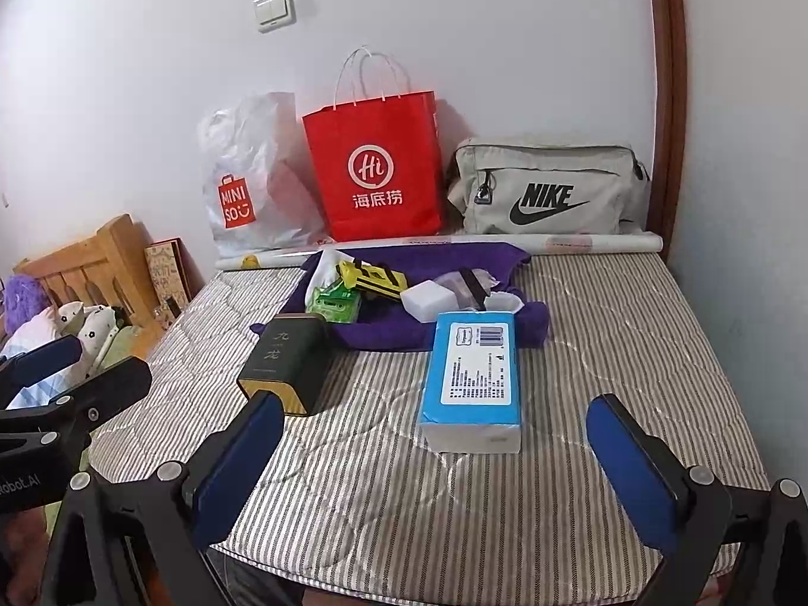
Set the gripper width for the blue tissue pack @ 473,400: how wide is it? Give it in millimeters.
I'd say 87 mm.
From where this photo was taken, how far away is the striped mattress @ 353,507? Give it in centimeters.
30.1 cm.
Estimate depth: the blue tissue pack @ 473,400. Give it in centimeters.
It's 32.3 cm away.
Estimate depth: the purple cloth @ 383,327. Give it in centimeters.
45.7 cm from the camera.
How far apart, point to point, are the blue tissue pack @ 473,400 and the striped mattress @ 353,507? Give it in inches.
About 6.2 in apart.
